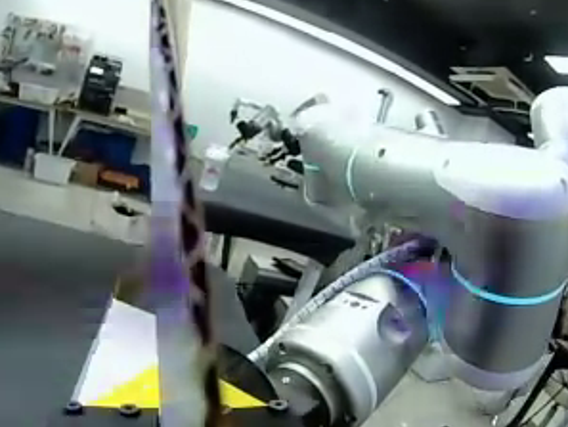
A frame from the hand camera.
Prompt: Can you tell how far the surface at 132,154 is from the camera? Answer in centimeters. Answer in a sentence.
Response: It's about 422 cm away.

Prompt: Along the viewing direction, how far away is the surface at 56,207? Answer in centimeters. Answer in a sentence.
Response: The camera is 290 cm from the surface at 56,207.

Prompt: Depth reading at the surface at 479,0? Answer in centimeters. Tell me briefly.
Response: Roughly 366 cm from the viewpoint.

Prompt: What's the range from the camera to the surface at 220,213? Answer in centimeters. Tell me briefly.
Response: 133 cm.

Prompt: Please report the distance between the lens and the surface at 284,196. Answer in centimeters. Tell me briefly.
Response: Somewhere near 198 cm.

Prompt: So how far away from us is the surface at 113,52 in this picture? Answer in centimeters. Tell me briefly.
Response: Looks like 420 cm.

Prompt: If I drew a straight line from the surface at 48,142 to the surface at 132,154, how long would it be? Answer in centimeters. Tell me briefly.
Response: About 96 cm apart.

